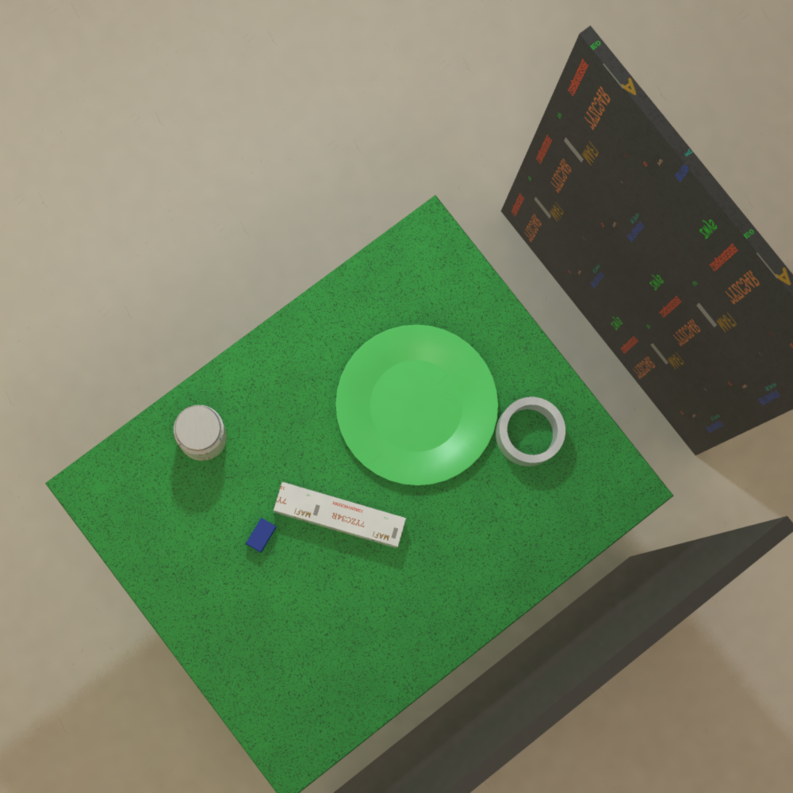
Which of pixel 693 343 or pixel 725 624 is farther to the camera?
pixel 725 624

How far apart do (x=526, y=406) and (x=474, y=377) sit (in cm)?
9.2

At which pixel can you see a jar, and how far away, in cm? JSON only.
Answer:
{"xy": [200, 432], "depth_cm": 223.7}

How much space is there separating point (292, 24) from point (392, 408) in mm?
1086

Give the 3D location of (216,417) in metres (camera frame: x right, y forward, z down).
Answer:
(-0.260, 2.241, 0.030)

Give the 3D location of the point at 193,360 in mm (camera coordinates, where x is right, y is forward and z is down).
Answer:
(-390, 2993, -69)

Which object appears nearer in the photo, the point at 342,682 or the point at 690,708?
the point at 342,682

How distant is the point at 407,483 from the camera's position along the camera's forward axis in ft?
7.638

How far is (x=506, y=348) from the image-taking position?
2387 millimetres

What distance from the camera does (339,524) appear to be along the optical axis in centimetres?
229.4

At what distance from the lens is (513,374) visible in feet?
7.813

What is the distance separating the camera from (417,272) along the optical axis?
2398mm

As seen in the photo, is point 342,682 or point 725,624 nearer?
point 342,682

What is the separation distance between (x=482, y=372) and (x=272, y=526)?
394 millimetres

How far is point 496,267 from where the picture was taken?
305.3 centimetres

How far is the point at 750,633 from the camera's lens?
2.970 meters

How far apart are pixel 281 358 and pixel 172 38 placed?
101.2 cm

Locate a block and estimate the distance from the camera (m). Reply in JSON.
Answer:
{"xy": [261, 535], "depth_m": 2.298}

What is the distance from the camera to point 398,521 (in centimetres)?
230.0
